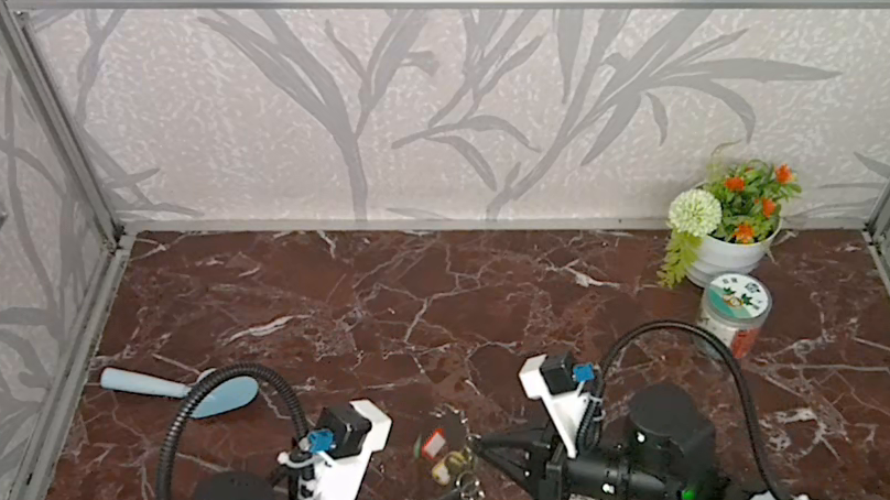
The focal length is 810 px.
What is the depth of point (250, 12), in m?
1.01
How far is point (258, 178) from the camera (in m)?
1.23
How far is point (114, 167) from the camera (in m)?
1.20
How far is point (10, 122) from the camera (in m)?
1.04
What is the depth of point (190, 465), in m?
0.99
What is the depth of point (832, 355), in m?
1.10
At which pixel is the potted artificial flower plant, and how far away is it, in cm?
(726, 223), 106.6 cm
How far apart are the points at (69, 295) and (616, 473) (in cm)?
86.1
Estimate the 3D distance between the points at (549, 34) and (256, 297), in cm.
54.2
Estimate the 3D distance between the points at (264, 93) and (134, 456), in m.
0.51
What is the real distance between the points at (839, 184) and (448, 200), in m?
0.60
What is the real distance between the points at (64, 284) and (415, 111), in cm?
56.4
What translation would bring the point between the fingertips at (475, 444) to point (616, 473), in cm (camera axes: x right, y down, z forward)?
12.7, 1.4, -6.8
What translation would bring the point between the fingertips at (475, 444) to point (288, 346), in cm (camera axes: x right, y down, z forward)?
-24.9, -8.0, 29.6
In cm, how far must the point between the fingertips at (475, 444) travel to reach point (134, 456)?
45.3
